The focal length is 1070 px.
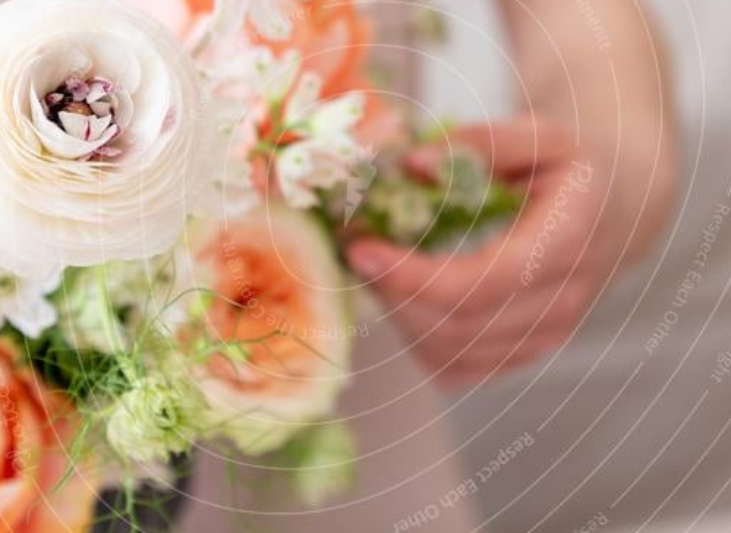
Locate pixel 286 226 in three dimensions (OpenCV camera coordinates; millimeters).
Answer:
(-23, -12, 310)

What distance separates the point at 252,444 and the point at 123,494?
0.04 m

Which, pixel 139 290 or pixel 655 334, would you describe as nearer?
pixel 139 290

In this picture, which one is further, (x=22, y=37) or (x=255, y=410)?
(x=255, y=410)

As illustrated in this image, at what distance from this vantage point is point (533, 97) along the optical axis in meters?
0.35

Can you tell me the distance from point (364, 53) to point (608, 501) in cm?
17

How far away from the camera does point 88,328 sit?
0.29 meters

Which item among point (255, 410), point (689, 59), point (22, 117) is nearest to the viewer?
point (22, 117)

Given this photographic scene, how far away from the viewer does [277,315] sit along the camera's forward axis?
312mm

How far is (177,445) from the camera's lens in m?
0.30

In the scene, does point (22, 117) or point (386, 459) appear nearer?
point (22, 117)

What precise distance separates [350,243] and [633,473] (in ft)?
0.45

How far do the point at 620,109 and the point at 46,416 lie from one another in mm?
201

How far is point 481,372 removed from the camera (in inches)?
14.0

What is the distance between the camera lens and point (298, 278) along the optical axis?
12.5 inches

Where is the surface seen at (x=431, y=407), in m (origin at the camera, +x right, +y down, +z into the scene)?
(0.02, 0.05, 0.36)

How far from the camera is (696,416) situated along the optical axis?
0.39 meters

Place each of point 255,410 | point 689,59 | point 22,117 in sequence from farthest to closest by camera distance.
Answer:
point 689,59 → point 255,410 → point 22,117

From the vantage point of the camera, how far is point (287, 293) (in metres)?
0.32

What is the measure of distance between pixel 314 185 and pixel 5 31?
0.09 metres

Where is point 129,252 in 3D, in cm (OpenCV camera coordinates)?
(-6, 0, 28)

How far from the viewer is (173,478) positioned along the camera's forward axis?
0.31m

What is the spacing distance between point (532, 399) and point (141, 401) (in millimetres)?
135
